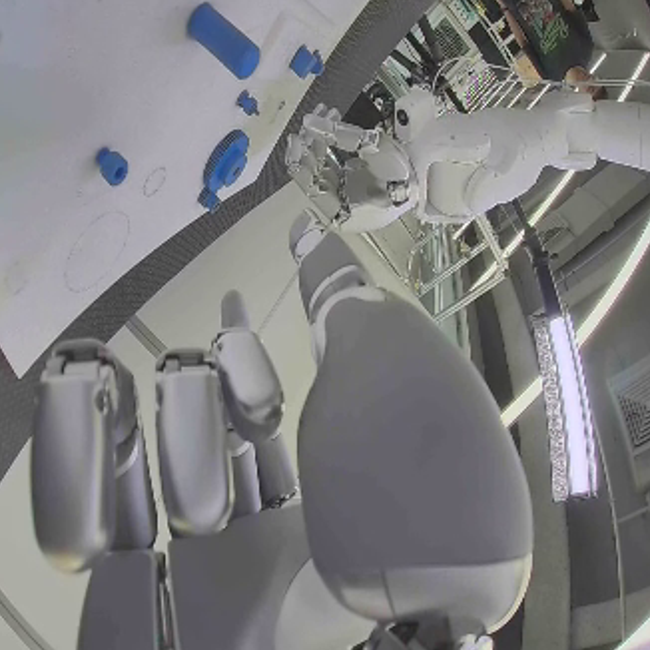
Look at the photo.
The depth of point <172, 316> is 99.4 centimeters.
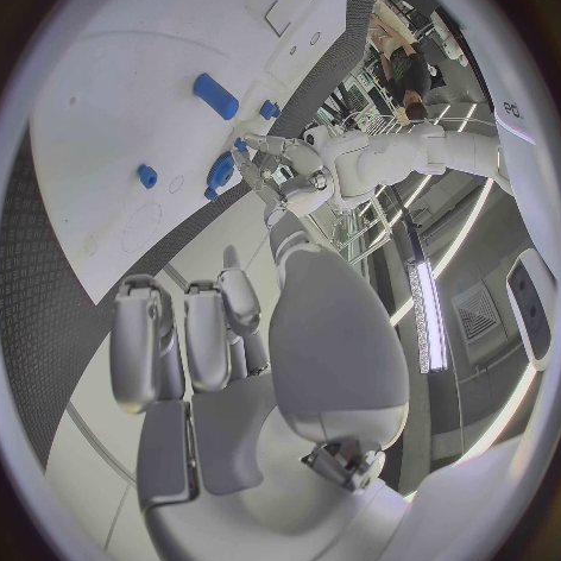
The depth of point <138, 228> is 14.3 centimeters.
